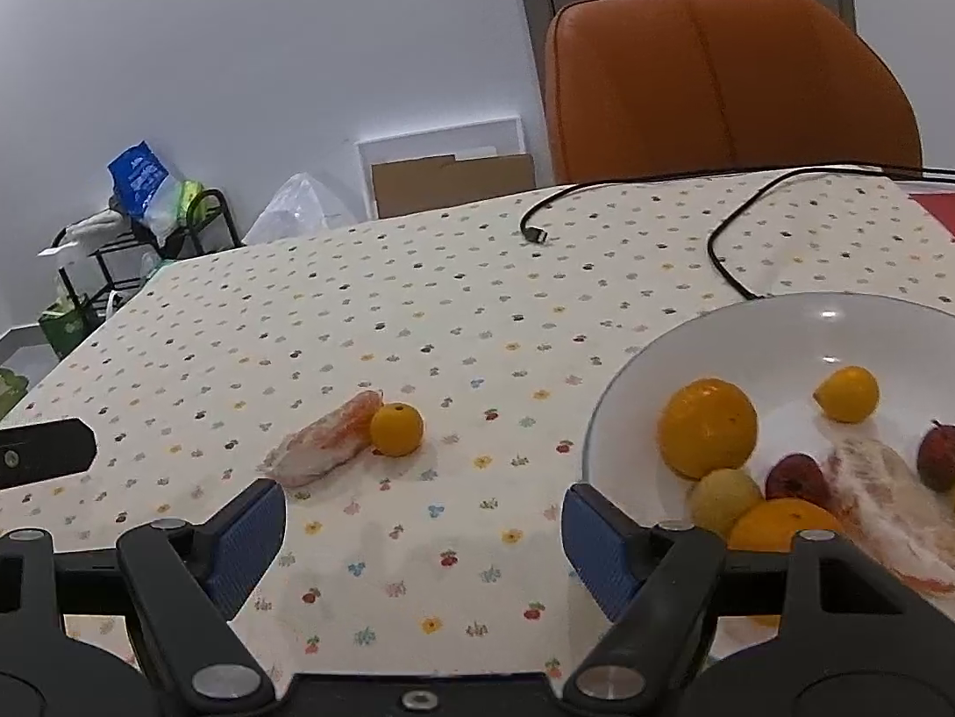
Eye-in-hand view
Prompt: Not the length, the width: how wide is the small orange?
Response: 2.5 centimeters

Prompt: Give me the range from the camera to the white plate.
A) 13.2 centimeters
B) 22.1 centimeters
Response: B)

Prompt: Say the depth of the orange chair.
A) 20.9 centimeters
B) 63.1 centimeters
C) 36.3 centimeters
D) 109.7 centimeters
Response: B)

